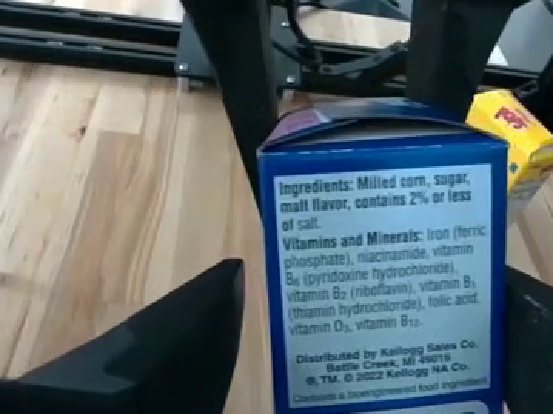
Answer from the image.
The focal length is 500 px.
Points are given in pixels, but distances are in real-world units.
Query: Please determine how far apart the point at (399, 50) and the point at (179, 79) are.
Result: 22.9 cm
Query: Work out how far the point at (424, 131) is from the point at (164, 320).
Result: 5.4 cm
Query: what is distance of the point at (164, 320) to the camera
Result: 7.7 cm
Query: Quick one: depth of the point at (182, 323)?
Result: 7.5 cm
Query: Quick one: depth of the point at (399, 50)?
Result: 51.1 cm
Query: From where this photo was taken, how far away is the point at (424, 131)?
Result: 8.7 cm
Query: The point at (179, 79) — depth?
Result: 50.9 cm
Query: Estimate the camera's range to the point at (549, 350).
Result: 7.4 cm
